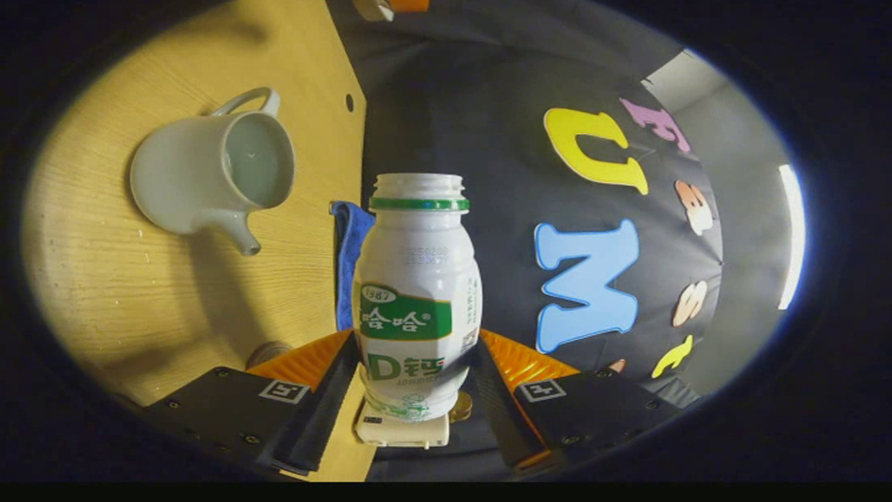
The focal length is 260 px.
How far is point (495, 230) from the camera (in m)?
0.53
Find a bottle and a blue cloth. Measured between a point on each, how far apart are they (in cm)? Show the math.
Bottle: at (415, 280), depth ≈ 9.6 cm
Blue cloth: at (354, 221), depth ≈ 39.0 cm
Gap across the image ≈ 10.2 cm
Depth gap = 39.0 - 9.6 = 29.4 cm
Distance = sqrt(gap across the image^2 + depth gap^2) = sqrt(10.2^2 + 29.4^2) = 31.1 cm
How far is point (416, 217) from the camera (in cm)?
9.8
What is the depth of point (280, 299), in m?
0.22
